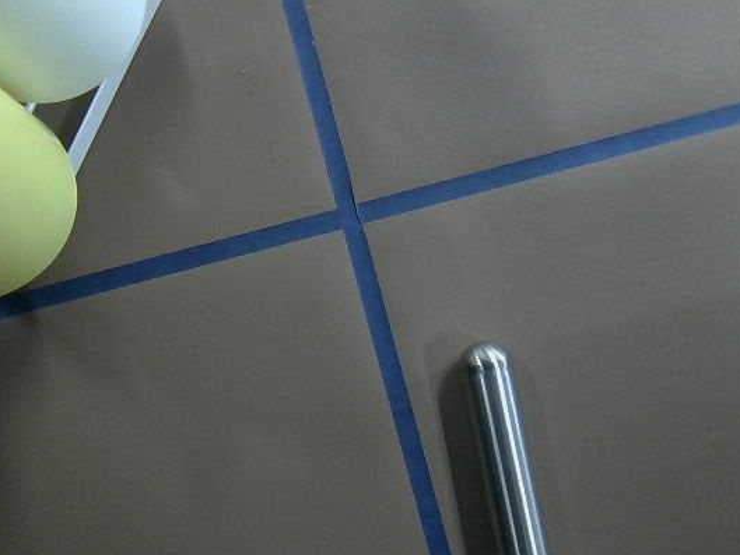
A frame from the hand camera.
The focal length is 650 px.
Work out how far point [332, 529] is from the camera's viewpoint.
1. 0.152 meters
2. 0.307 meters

2. 0.307 meters

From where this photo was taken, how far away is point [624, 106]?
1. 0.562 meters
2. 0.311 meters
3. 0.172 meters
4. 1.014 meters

2. 0.311 meters

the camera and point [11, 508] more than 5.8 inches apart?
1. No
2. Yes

2. Yes

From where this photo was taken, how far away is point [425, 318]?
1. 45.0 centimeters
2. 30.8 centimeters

2. 30.8 centimeters

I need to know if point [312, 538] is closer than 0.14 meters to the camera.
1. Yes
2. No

2. No

